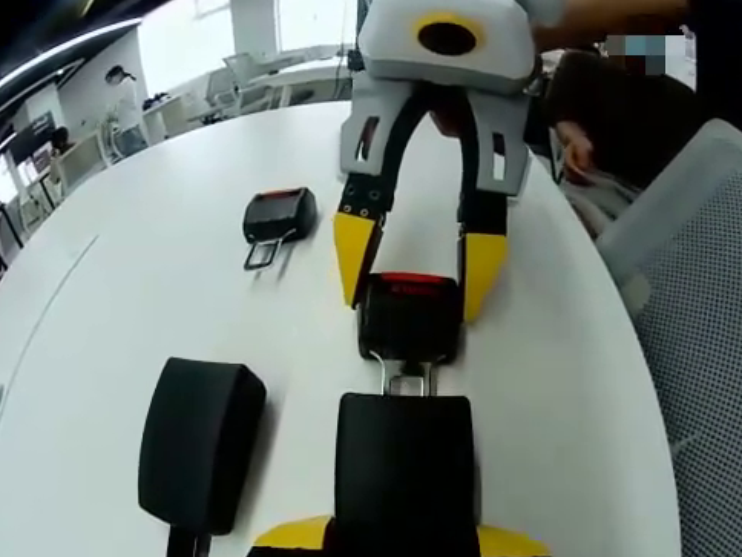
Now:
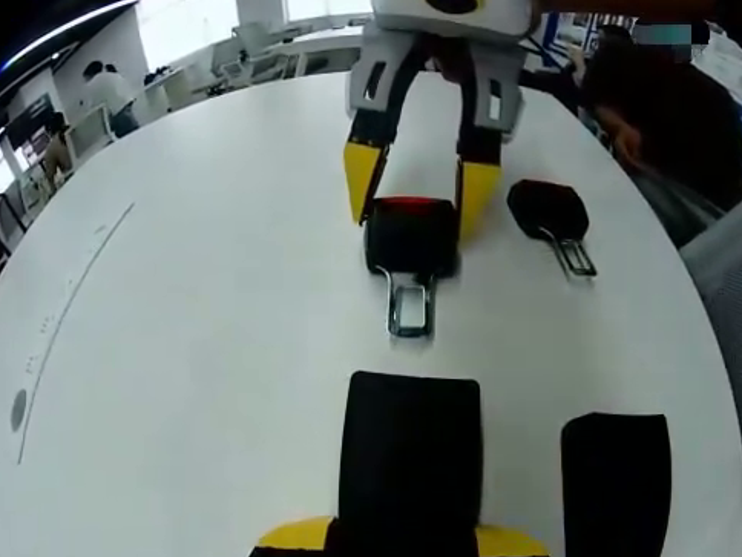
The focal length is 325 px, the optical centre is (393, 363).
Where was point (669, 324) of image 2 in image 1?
[564, 310]
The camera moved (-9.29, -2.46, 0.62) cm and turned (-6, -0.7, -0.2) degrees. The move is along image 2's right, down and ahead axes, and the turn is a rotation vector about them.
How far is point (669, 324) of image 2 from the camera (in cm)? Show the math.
Match in image 1: (564, 310)
Lens distortion: too large to triangulate
Estimated depth ≈ 17.9 cm
